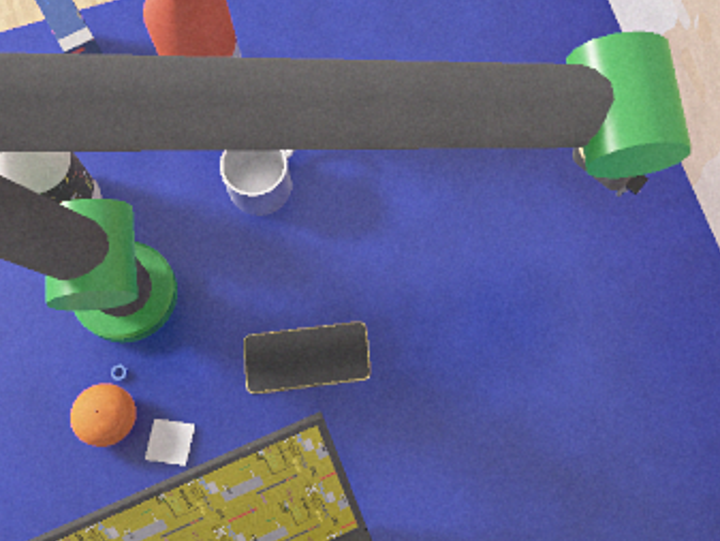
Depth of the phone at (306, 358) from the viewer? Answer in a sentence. Seen from the camera, the phone at (306, 358) lies at a depth of 1.40 meters.
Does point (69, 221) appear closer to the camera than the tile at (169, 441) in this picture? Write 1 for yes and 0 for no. 1
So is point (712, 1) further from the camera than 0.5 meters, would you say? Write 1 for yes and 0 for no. 1
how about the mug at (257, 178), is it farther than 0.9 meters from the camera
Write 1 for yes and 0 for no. 1
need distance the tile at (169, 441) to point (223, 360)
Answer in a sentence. Taking depth into account, the tile at (169, 441) and point (223, 360) are 0.11 meters apart.
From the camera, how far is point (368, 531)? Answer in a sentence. The distance from the camera to point (368, 531) comes out to 1.35 meters.
